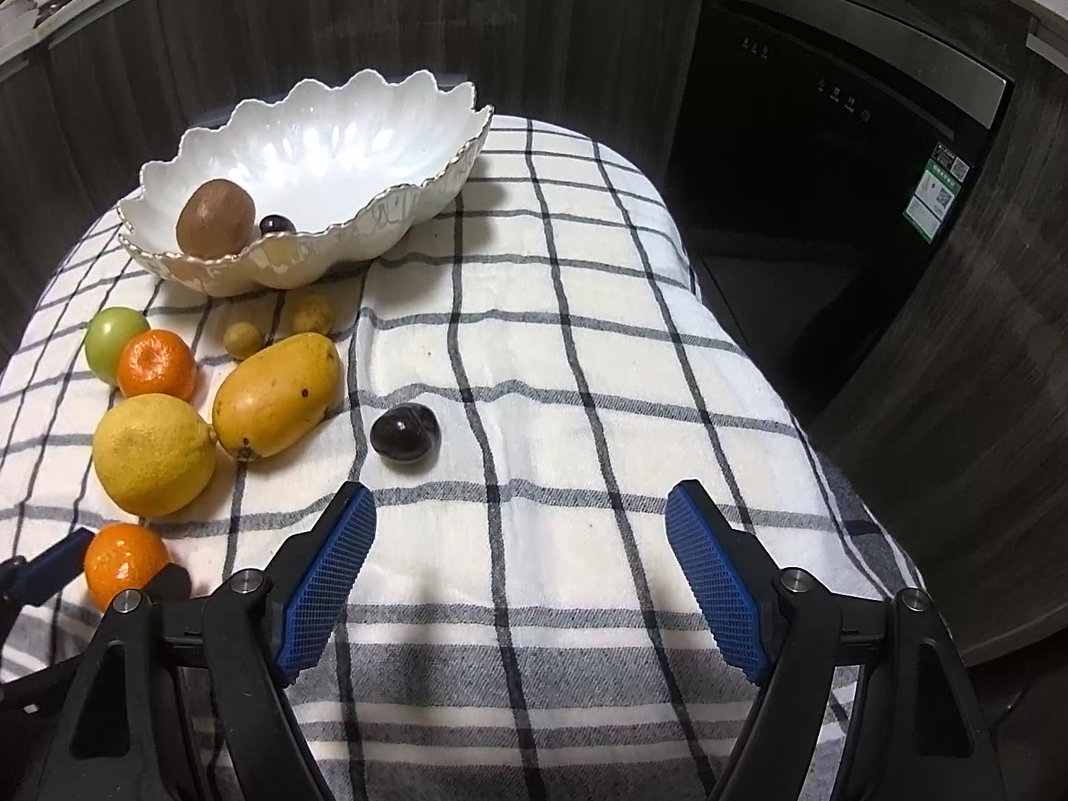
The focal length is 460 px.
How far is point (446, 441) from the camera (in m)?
0.202
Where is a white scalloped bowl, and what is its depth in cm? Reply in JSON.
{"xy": [365, 159], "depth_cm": 36.7}
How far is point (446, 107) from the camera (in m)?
0.336
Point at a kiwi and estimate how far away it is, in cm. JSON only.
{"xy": [215, 223], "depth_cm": 24.2}
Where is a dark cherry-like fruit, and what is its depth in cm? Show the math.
Location: (406, 433)
Edges: (374, 449), (436, 418)
Span in the image = √((436 − 374)² + (449 − 418)²) = 69 px
Physical span ≈ 2.9 cm
Depth = focal length × physical span / span in the image = 460 × 2.9 / 69 = 19.3 cm
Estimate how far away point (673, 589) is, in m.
0.162
